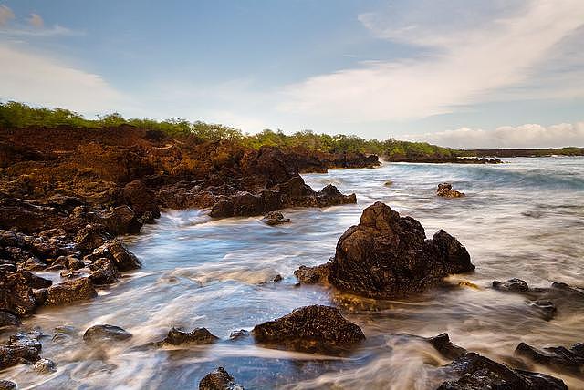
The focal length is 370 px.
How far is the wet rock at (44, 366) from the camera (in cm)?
341.2
